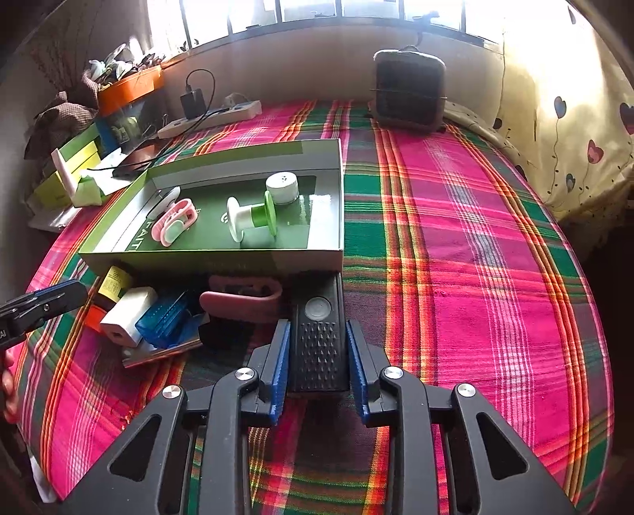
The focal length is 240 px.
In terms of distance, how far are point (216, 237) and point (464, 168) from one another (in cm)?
28.2

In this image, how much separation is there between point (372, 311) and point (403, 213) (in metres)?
0.09

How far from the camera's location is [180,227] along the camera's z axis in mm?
187

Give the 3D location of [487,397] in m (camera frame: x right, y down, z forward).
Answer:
(0.094, 0.072, 0.093)

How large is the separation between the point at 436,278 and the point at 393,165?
0.15 m

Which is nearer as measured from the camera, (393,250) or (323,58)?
(393,250)

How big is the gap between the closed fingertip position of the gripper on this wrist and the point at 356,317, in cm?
2.4

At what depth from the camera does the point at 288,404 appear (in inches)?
4.21

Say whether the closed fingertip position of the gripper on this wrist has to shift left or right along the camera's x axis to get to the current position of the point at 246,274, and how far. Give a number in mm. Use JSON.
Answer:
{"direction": "left", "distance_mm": 41}

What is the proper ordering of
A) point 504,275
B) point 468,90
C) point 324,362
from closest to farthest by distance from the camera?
point 324,362 < point 504,275 < point 468,90

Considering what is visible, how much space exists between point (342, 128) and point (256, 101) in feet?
0.80

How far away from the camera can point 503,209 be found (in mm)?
188

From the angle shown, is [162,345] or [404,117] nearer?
[162,345]

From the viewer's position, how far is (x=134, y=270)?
153 mm

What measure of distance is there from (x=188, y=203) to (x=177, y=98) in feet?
2.02

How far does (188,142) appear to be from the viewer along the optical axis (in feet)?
1.23

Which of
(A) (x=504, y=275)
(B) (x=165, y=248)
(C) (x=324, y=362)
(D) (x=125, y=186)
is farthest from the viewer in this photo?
(D) (x=125, y=186)

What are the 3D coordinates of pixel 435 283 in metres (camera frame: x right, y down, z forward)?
(0.078, 0.011, 0.144)

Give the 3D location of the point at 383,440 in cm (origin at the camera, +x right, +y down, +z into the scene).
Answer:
(3.2, 8.3, 9.1)

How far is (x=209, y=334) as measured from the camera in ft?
0.42

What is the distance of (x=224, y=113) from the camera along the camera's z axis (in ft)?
1.31

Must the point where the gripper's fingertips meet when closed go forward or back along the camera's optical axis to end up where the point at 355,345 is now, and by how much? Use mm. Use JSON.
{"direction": "back", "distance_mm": 33}

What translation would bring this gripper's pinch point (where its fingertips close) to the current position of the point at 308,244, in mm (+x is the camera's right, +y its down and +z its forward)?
(-6, -52, 42)

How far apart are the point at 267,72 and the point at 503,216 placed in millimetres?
572

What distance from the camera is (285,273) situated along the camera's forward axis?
136 mm

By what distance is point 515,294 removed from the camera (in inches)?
5.11

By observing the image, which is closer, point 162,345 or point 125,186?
point 162,345
